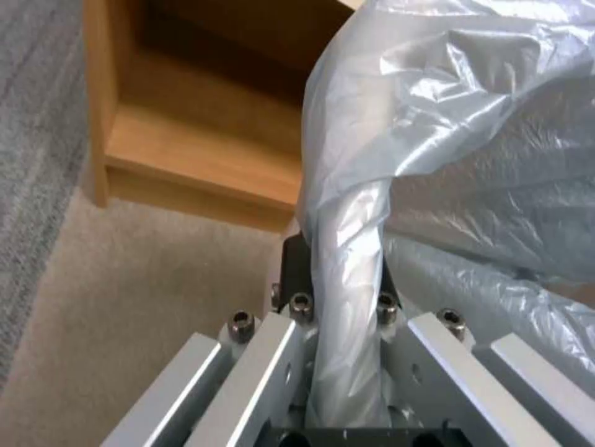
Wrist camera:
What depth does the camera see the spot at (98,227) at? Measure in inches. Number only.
14.5

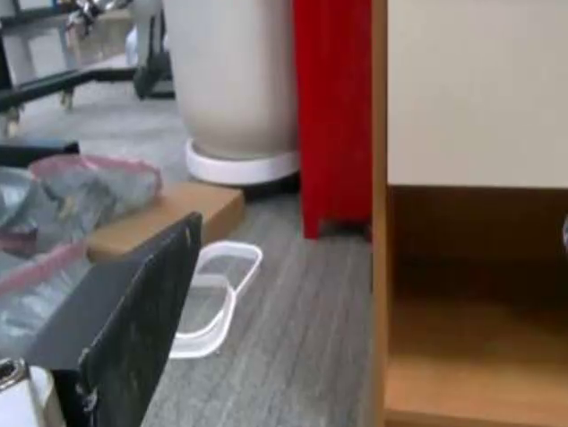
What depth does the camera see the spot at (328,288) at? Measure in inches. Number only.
32.2

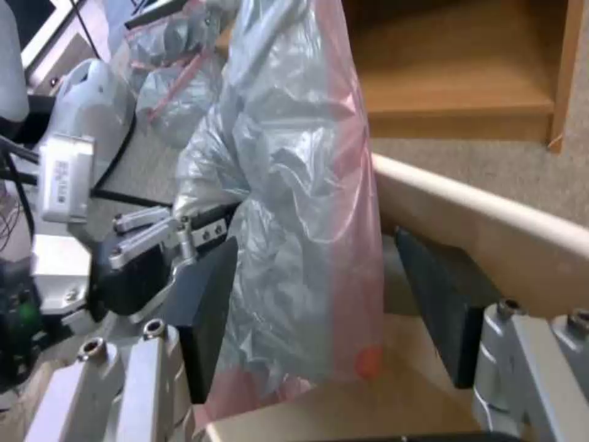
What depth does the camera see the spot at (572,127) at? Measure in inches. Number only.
16.9

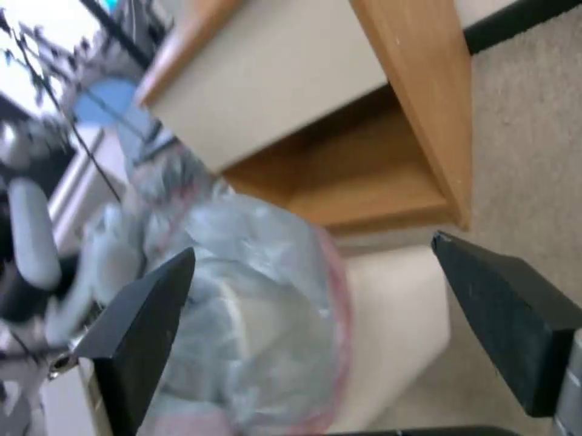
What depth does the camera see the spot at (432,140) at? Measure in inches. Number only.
16.0

